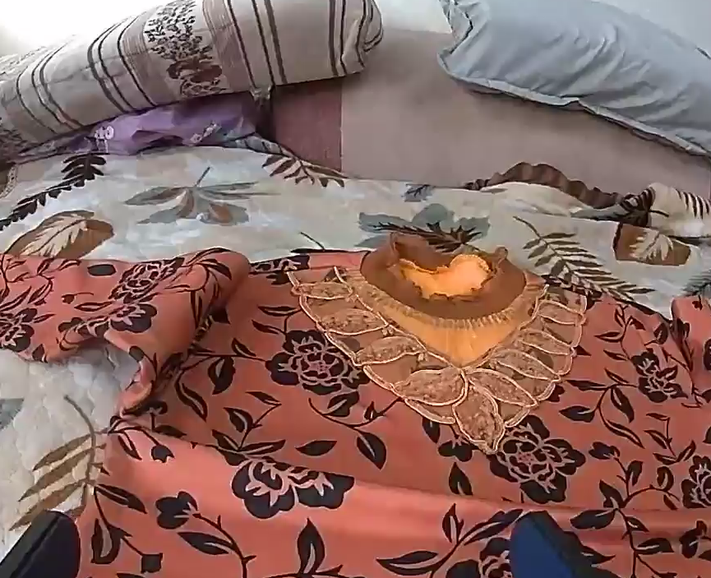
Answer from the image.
The scene depth at the point at (160, 219) is 0.541 metres.
The direct distance between the point at (695, 235) and the point at (160, 219) works out to 0.772 metres.
Along the optical axis, the point at (408, 155) is offset behind the point at (460, 353) by 0.294 metres.
